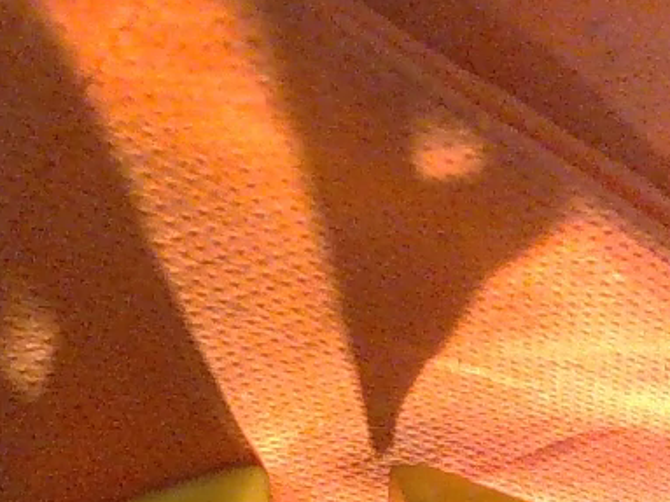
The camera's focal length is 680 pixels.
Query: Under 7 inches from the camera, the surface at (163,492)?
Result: yes
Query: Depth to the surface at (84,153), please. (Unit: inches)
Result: 2.6
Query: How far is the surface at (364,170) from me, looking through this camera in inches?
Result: 2.8
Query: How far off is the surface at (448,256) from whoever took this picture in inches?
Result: 3.1
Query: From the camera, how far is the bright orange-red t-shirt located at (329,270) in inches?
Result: 3.0
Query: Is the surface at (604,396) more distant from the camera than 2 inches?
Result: yes
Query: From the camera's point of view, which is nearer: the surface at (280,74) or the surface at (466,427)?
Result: surface at (280,74)
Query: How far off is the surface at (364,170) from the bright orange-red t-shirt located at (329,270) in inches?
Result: 0.5
